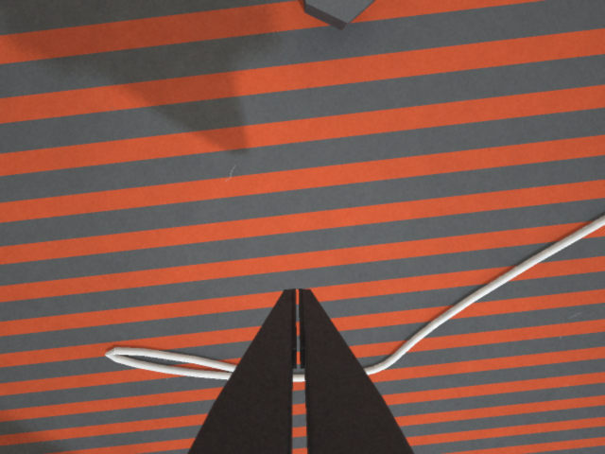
Could you estimate how far the spot at (558, 61) is from the camera? Roughly is fine.
Answer:
0.16 m
So how far is the spot at (296, 401) from the spot at (349, 283)? Roughly is fine.
Answer:
0.11 m
Relative to the spot at (233, 99), how far back does the spot at (296, 401) sit? Roughly is fine.
Answer:
0.08 m
Give me the range from the camera to the spot at (113, 248). Roughly is fine.
Answer:
0.19 m
Give me the range from the camera to the spot at (248, 113). Roughly is fine.
Answer:
0.16 m
